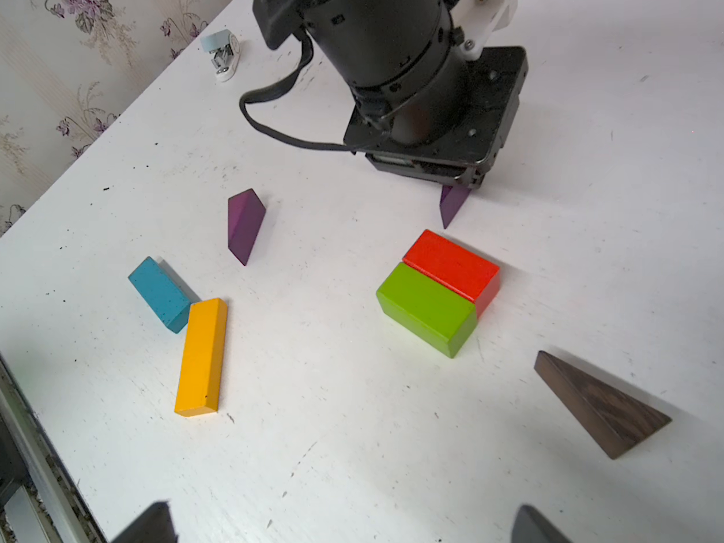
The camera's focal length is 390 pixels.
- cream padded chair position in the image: Not in view
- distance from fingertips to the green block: 17.9 centimeters
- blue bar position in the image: x=158, y=292
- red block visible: YES
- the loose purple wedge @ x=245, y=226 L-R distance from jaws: Left: 8.3 centimeters
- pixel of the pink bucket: No pink bucket in view
